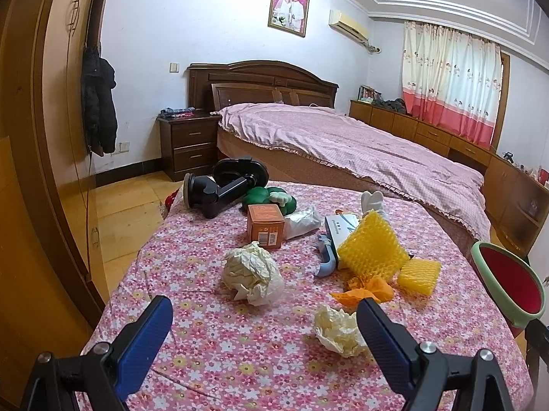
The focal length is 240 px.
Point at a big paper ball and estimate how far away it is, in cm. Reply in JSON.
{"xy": [253, 272], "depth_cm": 23.6}
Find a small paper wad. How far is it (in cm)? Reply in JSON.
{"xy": [340, 333], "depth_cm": 18.6}
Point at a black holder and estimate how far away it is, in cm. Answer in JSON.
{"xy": [203, 192], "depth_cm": 35.6}
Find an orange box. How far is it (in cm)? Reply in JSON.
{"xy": [266, 226], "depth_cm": 30.4}
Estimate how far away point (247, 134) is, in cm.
153.4
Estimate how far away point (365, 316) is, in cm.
9.9
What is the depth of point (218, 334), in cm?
21.2
